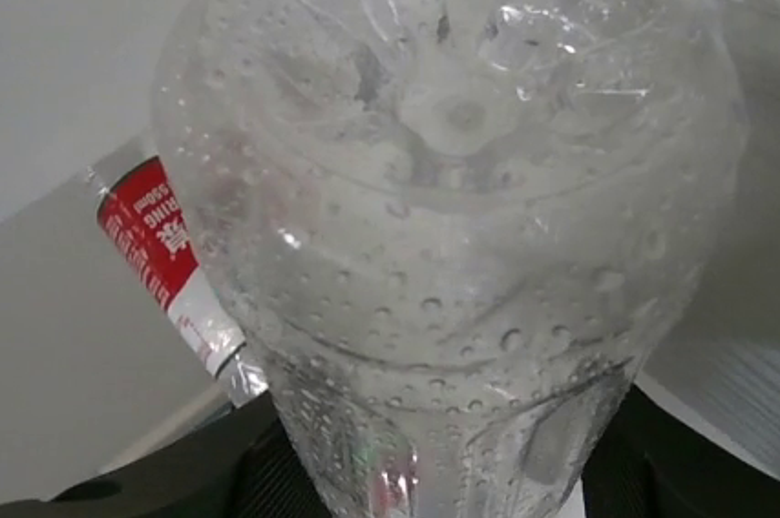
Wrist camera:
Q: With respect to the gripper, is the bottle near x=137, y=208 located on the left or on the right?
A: left
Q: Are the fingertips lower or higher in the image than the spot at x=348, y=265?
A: lower
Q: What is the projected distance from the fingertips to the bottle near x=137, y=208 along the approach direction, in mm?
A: 128
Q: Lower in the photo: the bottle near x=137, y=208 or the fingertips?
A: the fingertips
